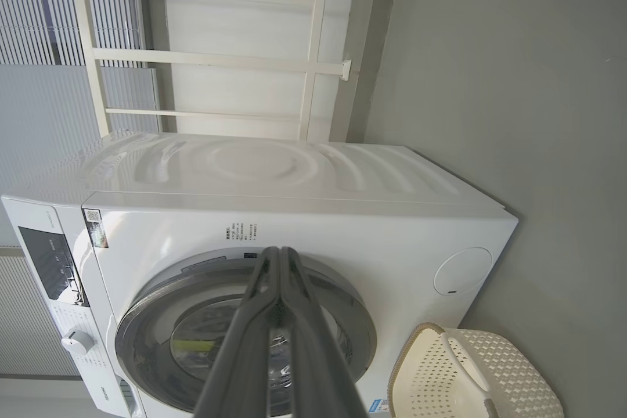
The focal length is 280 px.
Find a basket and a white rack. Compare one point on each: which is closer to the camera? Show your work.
Basket: at (440, 384), depth ≈ 57.2 cm
White rack: at (311, 67), depth ≈ 102.5 cm
Comparison: 57.2 < 102.5
Answer: basket
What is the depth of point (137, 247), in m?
0.41
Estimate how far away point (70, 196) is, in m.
0.40
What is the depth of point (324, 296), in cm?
40.8
